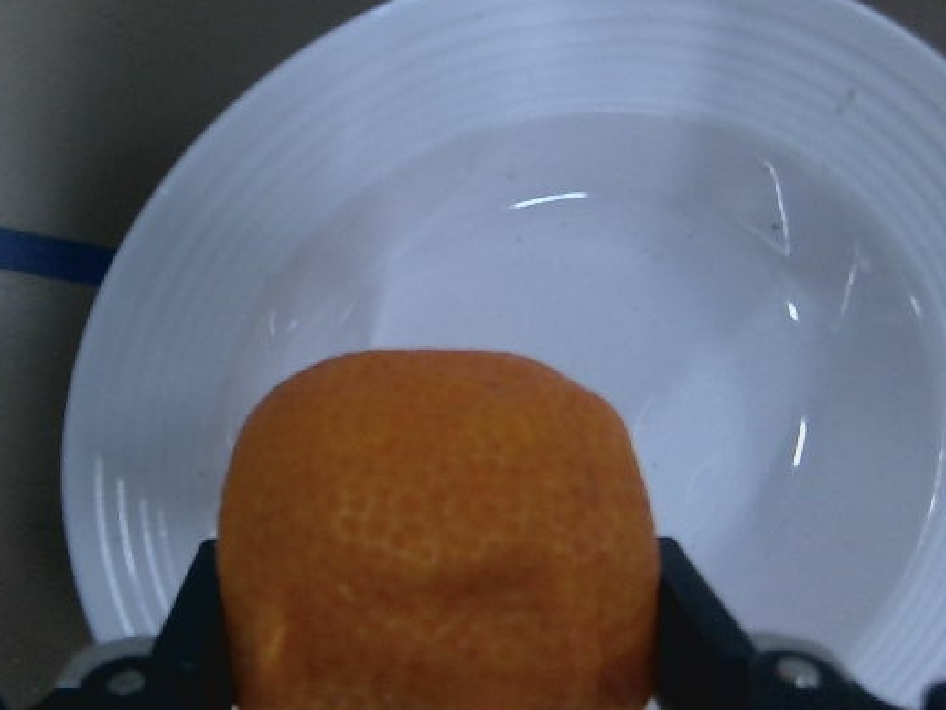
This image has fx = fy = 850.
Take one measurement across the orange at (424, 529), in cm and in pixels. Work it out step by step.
Actual size ≈ 6.9 cm
Edges: (218, 529), (654, 529)
Size in pixels = 654 − 218 = 436 px
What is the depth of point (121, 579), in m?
0.186
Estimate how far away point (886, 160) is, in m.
0.172
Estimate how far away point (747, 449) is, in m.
0.209
